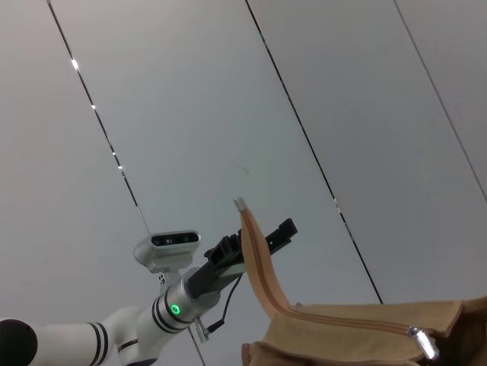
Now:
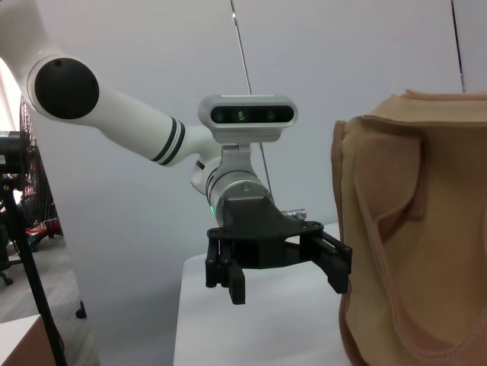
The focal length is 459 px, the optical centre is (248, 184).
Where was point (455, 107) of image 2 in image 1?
[322, 336]
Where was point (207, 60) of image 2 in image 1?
[123, 262]
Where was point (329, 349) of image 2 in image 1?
out of view
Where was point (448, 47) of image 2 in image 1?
[328, 203]
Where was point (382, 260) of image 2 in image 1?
out of view
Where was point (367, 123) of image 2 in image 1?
[264, 348]
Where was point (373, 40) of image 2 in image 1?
[265, 211]
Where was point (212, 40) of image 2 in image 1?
[125, 242]
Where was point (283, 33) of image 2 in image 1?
[188, 222]
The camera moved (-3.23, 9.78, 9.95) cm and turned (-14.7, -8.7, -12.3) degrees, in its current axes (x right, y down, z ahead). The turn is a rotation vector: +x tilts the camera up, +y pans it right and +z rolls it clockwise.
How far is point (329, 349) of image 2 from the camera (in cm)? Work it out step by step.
In image 1: out of view, so can't triangulate
Estimated depth ≈ 46.5 cm
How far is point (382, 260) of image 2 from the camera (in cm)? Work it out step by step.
In image 1: out of view, so can't triangulate
Estimated depth ≈ 33.3 cm
